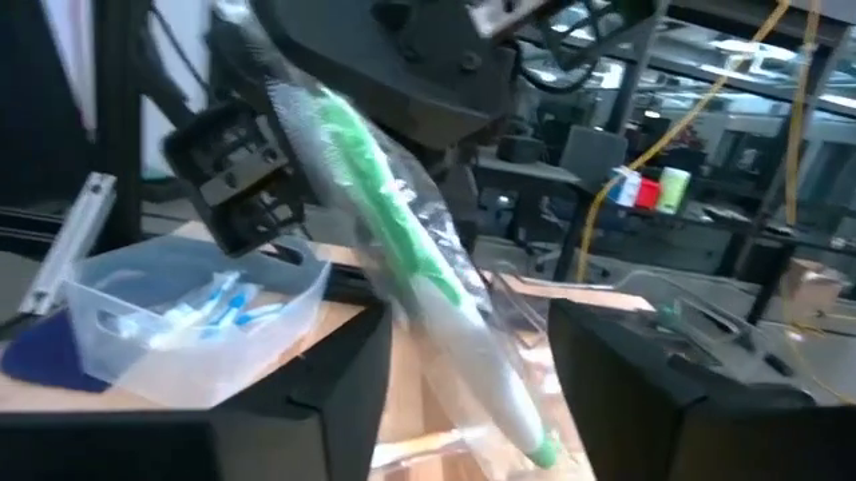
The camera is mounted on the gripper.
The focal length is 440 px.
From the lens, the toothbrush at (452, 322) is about 4in away.
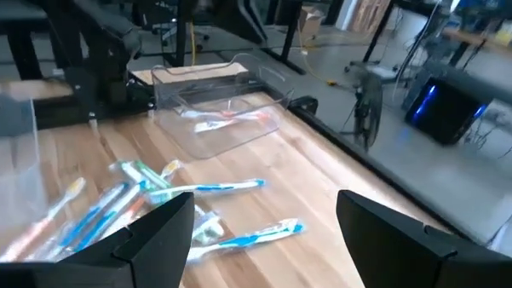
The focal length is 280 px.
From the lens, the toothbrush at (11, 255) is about 11in away.
